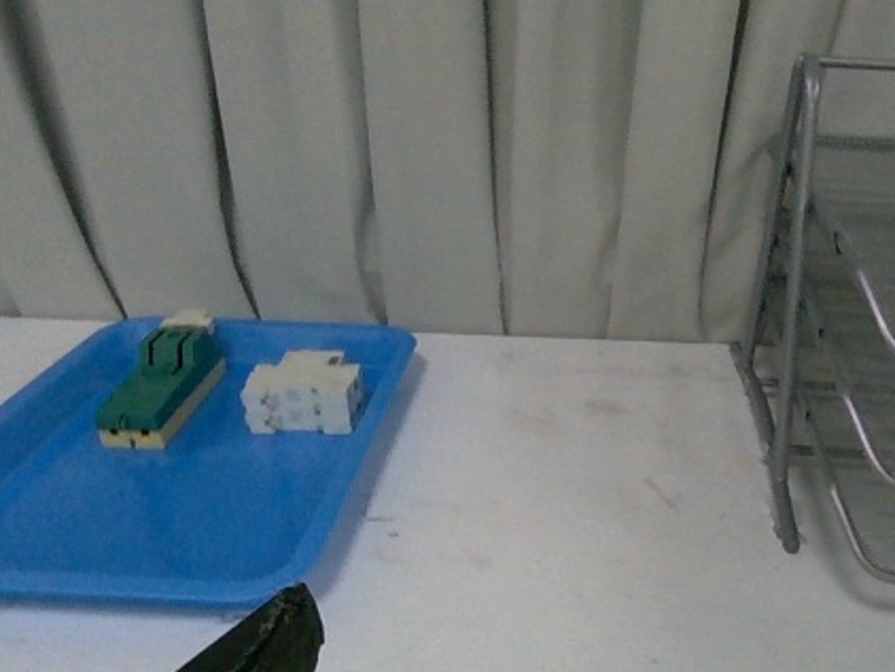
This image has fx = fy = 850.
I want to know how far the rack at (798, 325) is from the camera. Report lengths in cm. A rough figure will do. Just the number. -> 52
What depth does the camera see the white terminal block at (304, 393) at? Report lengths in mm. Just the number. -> 602
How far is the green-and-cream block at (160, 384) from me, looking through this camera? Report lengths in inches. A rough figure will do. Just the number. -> 24
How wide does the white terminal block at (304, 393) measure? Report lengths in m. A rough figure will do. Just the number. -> 0.09
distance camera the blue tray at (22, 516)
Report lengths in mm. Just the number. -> 526
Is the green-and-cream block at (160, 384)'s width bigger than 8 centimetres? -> no
